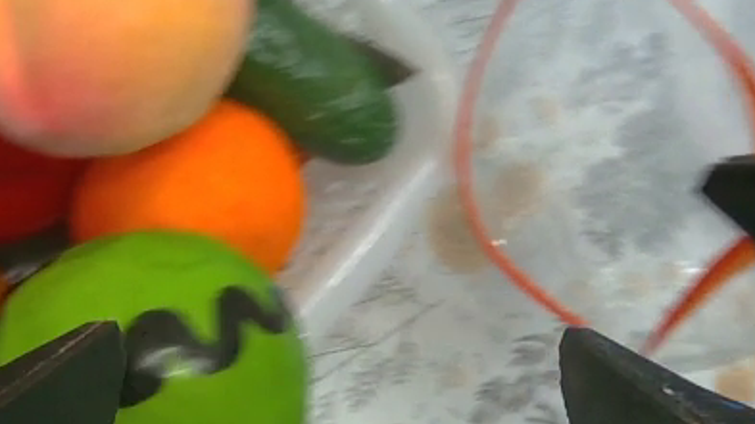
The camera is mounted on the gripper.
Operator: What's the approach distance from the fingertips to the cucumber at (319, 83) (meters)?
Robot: 0.128 m
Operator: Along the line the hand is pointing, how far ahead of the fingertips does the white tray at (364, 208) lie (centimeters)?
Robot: 10.6 cm
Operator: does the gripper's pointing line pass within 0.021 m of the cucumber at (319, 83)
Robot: no
